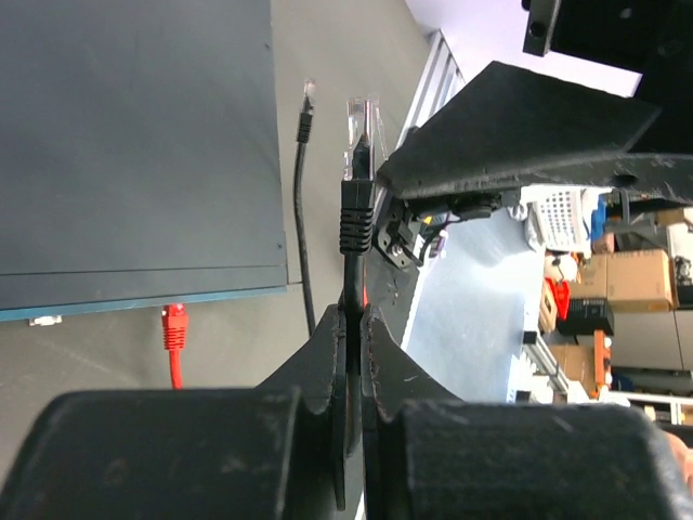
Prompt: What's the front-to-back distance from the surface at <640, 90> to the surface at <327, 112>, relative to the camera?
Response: Relative to the surface at <640, 90>, the surface at <327, 112> is further back by 30 centimetres.

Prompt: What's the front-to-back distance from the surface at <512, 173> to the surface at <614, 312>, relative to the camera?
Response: Relative to the surface at <512, 173>, the surface at <614, 312> is further back by 369 centimetres.

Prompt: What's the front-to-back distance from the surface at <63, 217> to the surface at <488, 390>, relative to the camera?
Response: Relative to the surface at <63, 217>, the surface at <488, 390> is further back by 50 centimetres.

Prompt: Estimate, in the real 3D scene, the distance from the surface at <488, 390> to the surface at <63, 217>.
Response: The actual distance between the surface at <488, 390> and the surface at <63, 217> is close to 67 centimetres.

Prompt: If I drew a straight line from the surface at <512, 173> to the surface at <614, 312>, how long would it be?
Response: From the surface at <512, 173> to the surface at <614, 312> it is 440 centimetres.

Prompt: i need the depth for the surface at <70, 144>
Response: The surface at <70, 144> lies at roughly 21 centimetres from the camera.

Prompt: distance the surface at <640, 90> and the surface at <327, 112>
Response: Going straight from the surface at <640, 90> to the surface at <327, 112> covers 33 centimetres.

